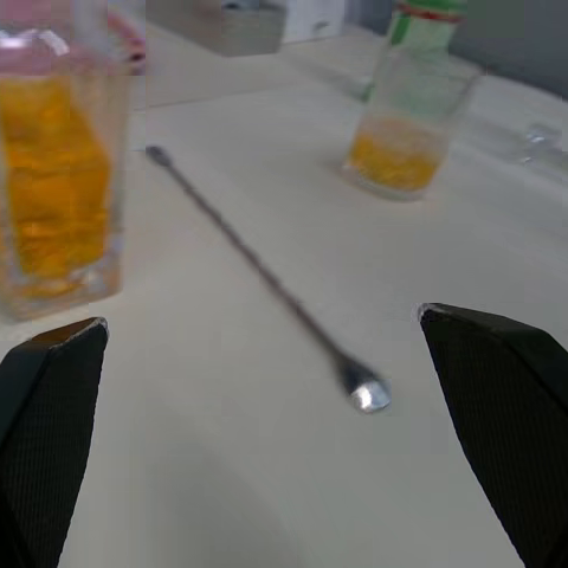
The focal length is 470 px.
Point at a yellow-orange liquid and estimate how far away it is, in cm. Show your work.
Position in the image: (57, 162)
Opposite edges: (6, 181), (111, 166)
Size in the image = √((111 - 6)² + (181 - 166)²) = 106 px
Physical size ≈ 4.0 cm
Depth = focal length × physical size / size in the image = 470 × 4.0 / 106 = 17.7 cm
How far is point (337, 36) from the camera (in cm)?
73.7
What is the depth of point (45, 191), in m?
0.177
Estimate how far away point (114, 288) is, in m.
0.230
